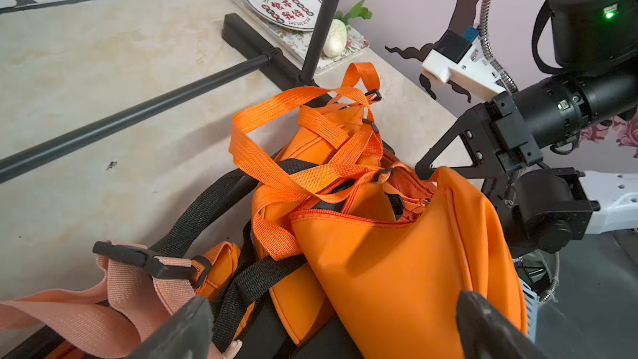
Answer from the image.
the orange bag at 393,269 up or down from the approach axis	down
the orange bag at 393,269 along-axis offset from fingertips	8.2 centimeters
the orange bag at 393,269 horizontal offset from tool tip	4.5 centimeters right
